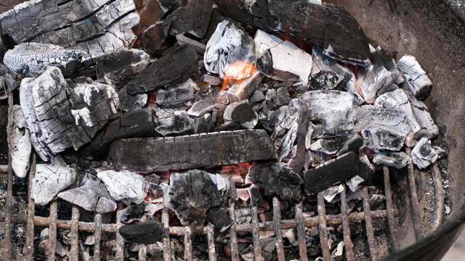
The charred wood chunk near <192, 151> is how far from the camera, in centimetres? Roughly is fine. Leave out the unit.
111
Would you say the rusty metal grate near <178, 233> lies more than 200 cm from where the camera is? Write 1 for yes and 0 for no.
0
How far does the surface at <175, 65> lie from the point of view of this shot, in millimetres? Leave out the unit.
1154
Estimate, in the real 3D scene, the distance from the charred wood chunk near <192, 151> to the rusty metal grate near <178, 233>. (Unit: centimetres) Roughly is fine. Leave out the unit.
7
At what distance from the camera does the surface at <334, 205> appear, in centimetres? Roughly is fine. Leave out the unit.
112
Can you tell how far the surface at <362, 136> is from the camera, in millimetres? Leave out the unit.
1120
